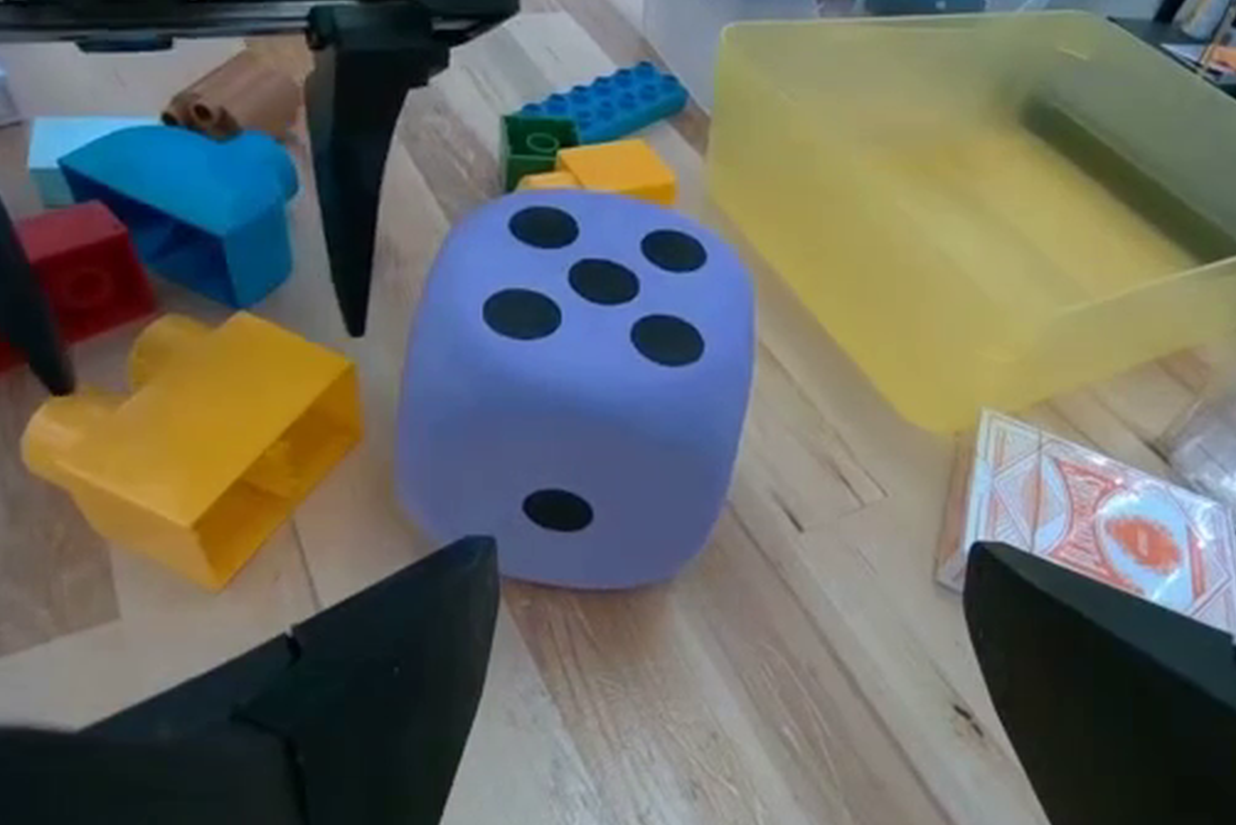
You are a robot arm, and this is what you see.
From the image, the width of the purple die @ [574, 392] is estimated at 7.5 centimetres.
